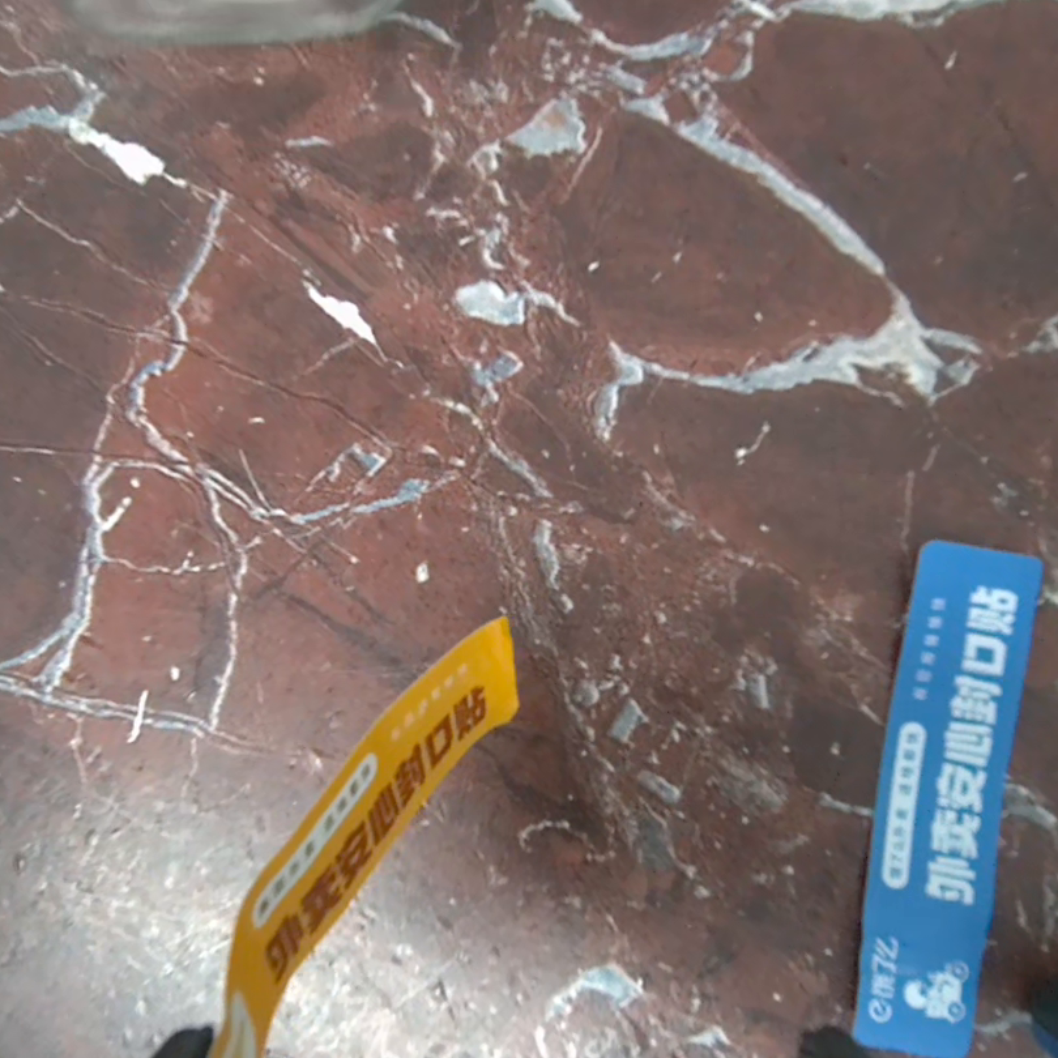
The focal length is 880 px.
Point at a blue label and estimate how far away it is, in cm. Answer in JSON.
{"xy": [971, 621], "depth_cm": 15.0}
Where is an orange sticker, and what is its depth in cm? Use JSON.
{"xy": [465, 696], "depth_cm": 15.9}
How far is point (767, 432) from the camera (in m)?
0.157
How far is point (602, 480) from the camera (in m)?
0.159
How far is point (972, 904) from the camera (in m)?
0.149
